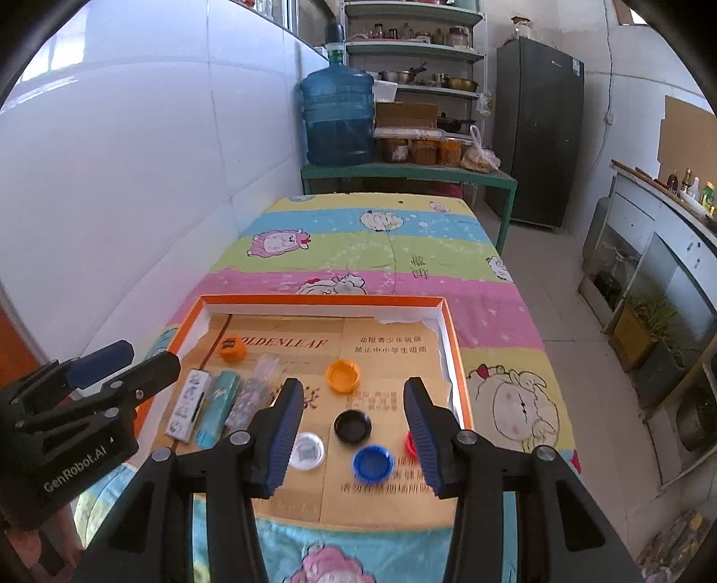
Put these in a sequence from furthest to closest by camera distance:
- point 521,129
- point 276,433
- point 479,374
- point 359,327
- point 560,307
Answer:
point 521,129, point 560,307, point 359,327, point 479,374, point 276,433

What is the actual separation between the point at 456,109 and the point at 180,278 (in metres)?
2.273

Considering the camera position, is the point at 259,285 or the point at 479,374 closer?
the point at 479,374

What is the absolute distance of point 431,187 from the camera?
140.6 cm

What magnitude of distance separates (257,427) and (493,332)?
0.294 meters

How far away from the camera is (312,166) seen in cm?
94.0

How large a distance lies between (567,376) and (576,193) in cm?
168.7

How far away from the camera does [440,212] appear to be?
57.3cm

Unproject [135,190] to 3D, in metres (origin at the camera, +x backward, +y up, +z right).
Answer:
(-0.244, 0.159, -0.287)

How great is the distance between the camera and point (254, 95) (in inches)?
19.01

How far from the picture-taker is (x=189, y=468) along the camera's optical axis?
6.3cm

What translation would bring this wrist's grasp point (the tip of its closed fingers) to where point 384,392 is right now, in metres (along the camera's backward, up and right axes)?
(-0.114, -0.036, 0.025)

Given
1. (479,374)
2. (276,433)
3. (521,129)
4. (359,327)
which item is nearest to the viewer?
(276,433)

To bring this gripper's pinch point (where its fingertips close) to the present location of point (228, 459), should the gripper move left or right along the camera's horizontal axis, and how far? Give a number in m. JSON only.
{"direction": "left", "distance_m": 0.038}

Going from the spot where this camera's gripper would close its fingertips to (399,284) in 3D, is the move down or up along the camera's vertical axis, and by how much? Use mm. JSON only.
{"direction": "up", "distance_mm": 75}

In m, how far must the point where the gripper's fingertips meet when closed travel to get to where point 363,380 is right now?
0.128

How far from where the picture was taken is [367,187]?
4.150ft

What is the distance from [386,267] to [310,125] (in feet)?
2.634

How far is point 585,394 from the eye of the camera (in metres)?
0.732

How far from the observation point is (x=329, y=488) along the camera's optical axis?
0.184m

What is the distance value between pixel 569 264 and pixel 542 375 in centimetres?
168.3

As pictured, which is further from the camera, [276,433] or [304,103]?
[304,103]

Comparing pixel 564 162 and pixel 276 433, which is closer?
pixel 276 433

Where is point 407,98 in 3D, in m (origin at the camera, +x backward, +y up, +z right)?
(-1.617, 1.650, 0.396)

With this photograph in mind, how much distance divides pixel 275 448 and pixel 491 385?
23.8cm

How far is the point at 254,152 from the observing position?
1.812 ft

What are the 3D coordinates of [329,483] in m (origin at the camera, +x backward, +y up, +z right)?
(-0.187, -0.134, -0.021)
